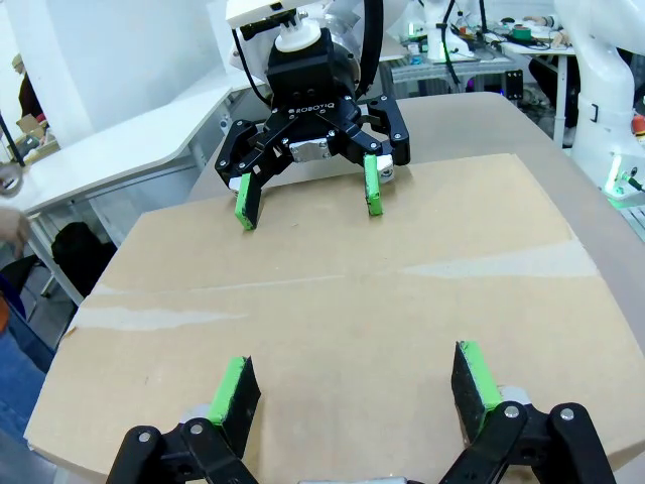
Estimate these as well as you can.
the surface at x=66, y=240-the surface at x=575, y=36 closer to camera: the surface at x=575, y=36
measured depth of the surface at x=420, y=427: 129 millimetres
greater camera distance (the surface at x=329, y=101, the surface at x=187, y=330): the surface at x=329, y=101
